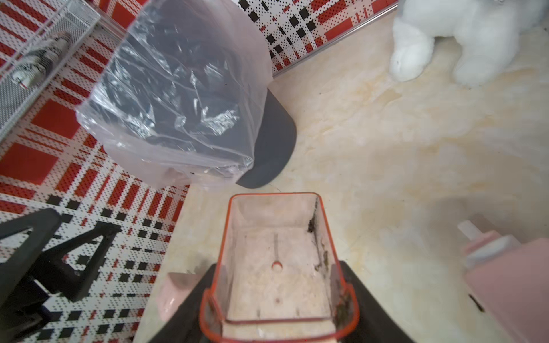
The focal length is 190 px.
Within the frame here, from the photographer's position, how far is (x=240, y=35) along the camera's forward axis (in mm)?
255

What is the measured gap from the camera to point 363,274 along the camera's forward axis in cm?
23.6

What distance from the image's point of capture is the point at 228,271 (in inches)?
3.65

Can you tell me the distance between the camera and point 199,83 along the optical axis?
0.220 m

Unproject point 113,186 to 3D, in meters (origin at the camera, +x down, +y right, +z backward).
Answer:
(0.045, -0.457, -0.535)

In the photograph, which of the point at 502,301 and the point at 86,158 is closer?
the point at 502,301

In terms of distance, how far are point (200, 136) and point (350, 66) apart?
330mm

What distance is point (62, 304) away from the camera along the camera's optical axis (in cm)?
44.4

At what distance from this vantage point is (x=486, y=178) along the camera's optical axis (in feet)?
0.660

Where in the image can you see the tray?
[279,267]

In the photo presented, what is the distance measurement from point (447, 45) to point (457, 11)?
92 millimetres

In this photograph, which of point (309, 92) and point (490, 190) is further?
point (309, 92)

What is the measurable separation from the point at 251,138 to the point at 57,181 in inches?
20.51

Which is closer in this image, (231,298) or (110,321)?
(231,298)

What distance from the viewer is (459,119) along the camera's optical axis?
238 mm

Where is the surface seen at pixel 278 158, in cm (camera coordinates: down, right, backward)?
(-1.9, 0.3, -38.2)

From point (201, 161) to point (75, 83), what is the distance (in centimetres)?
50.7

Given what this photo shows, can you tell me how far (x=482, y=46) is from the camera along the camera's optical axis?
0.711ft
